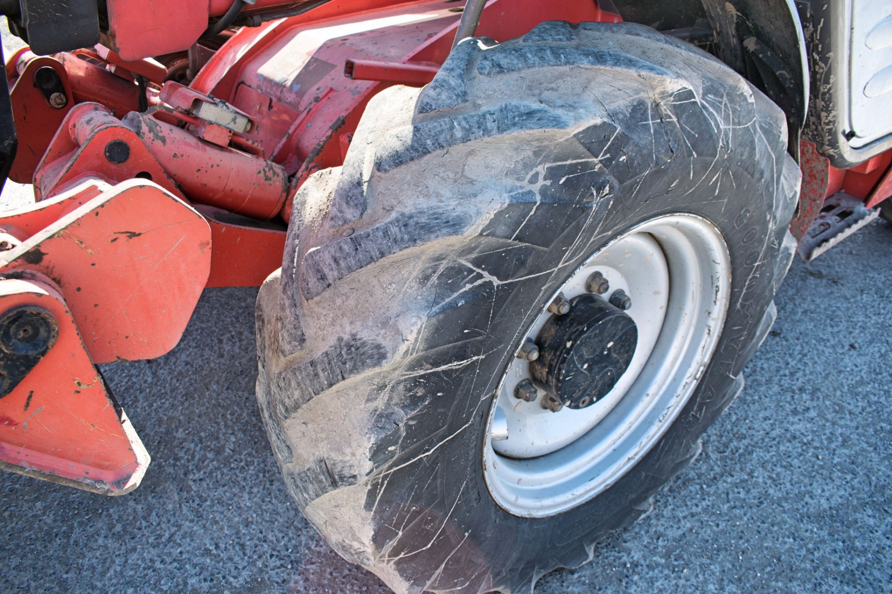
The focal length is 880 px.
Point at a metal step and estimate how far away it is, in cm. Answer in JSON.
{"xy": [835, 224], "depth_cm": 248.5}
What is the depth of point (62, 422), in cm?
139.5
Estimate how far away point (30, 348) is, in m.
1.330
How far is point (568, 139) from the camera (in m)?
1.407
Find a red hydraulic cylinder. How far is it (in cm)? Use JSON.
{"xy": [214, 169], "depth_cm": 175.1}
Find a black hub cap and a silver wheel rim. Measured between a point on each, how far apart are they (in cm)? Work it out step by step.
Black hub cap: pixel (584, 351), depth ≈ 169.6 cm
Silver wheel rim: pixel (646, 387), depth ≈ 192.5 cm
Offset across the image ≈ 19.4 cm
Depth offset = 192.5 - 169.6 = 22.9 cm
Straight-line distance = sqrt(offset across the image^2 + depth offset^2) = sqrt(19.4^2 + 22.9^2) = 30.0 cm
